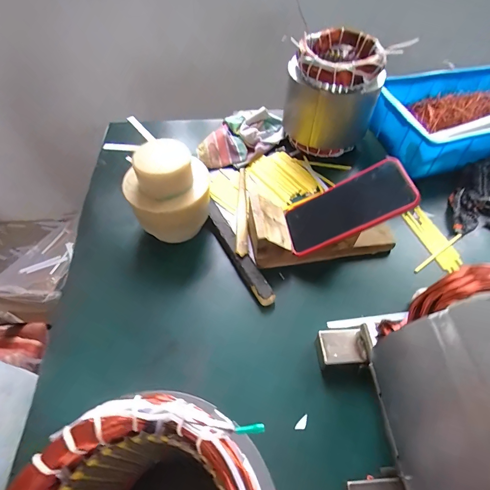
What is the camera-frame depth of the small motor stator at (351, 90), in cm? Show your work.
Edges: (291, 40), (418, 40)
True span across the line of sight ≈ 22.7 cm
Span in the image = 418 - 291 = 127 px
Focal length ≈ 320 px
Depth = focal length · true span / span in the image = 320 · 22.7 / 127 = 57.2 cm
